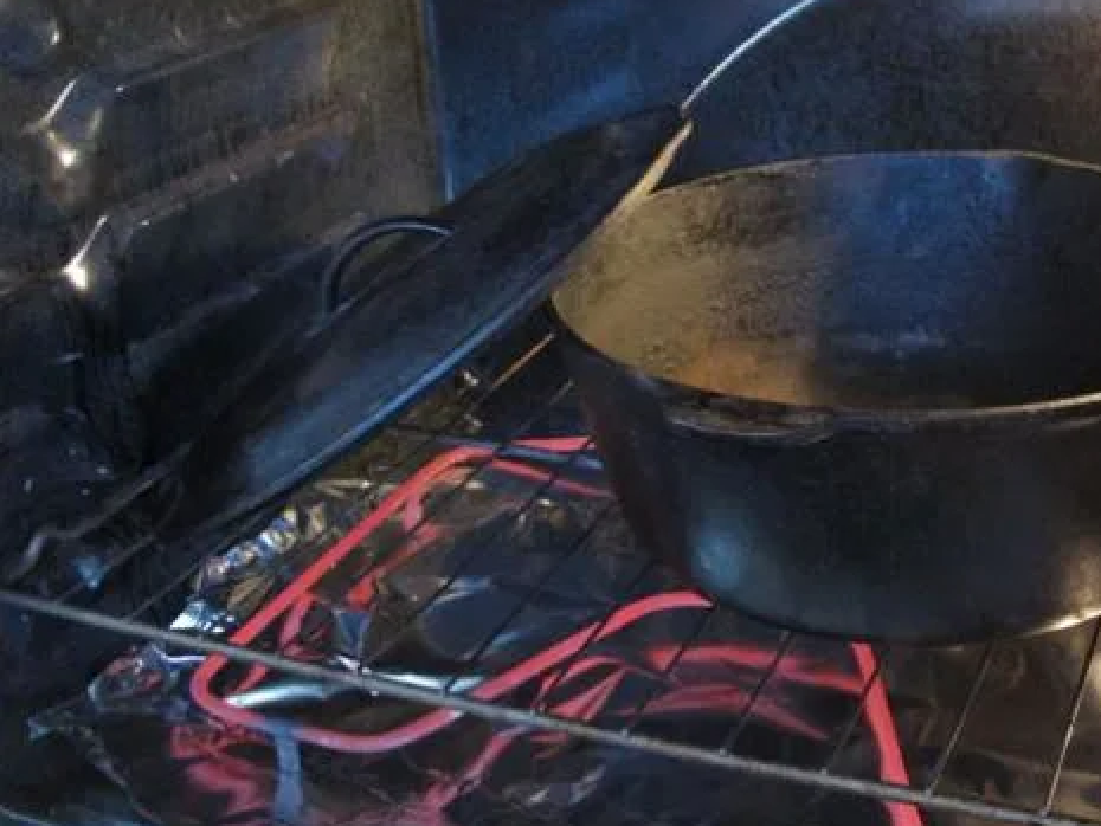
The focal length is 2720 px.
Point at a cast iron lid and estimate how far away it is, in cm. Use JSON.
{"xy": [417, 315], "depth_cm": 101.9}
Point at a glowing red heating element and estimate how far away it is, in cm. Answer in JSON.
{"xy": [732, 704], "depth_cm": 117.7}
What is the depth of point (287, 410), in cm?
103.0
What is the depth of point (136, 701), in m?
1.200
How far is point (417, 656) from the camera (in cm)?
121.5
